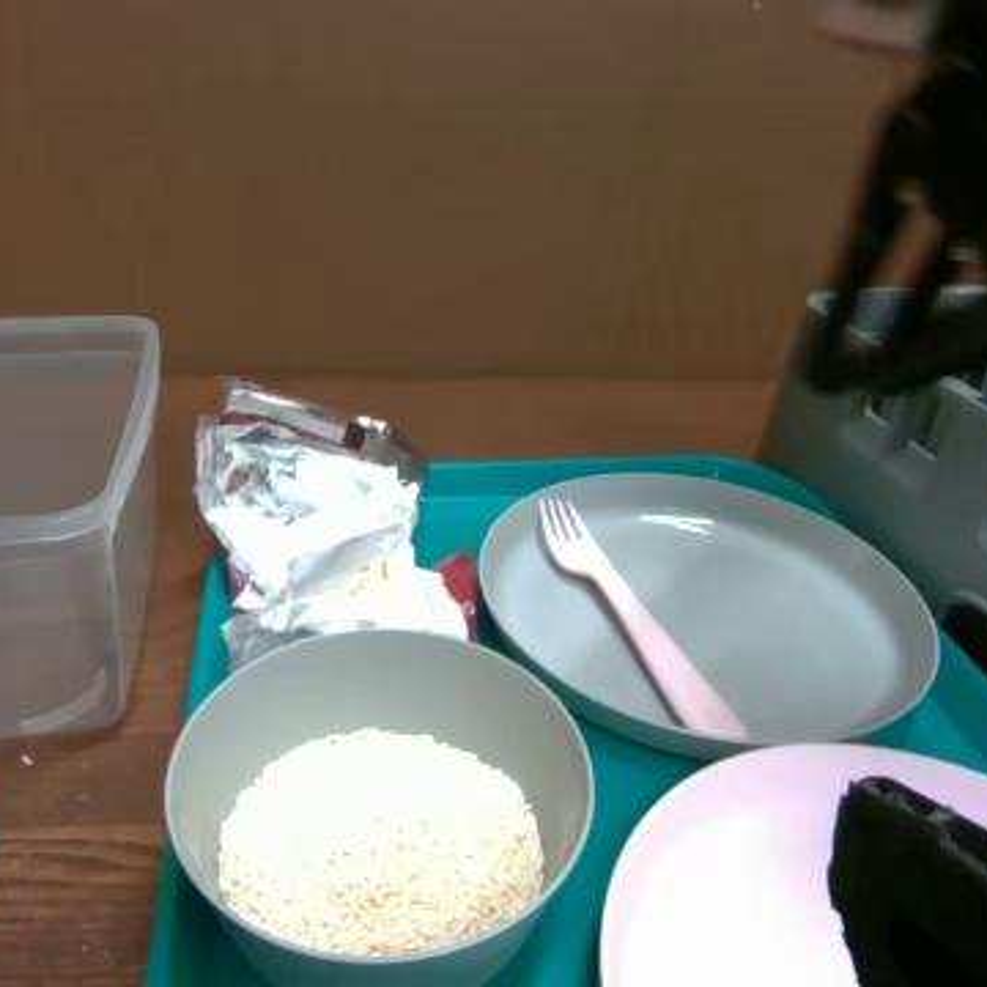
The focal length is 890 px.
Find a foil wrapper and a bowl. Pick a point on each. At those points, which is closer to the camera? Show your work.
Foil wrapper: at (311, 475), depth: about 38.8 cm
Bowl: at (390, 681), depth: about 30.3 cm
Comparison: 30.3 < 38.8
Closer: bowl
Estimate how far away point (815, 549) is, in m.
0.42
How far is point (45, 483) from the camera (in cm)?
43.4
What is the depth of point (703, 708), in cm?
33.5
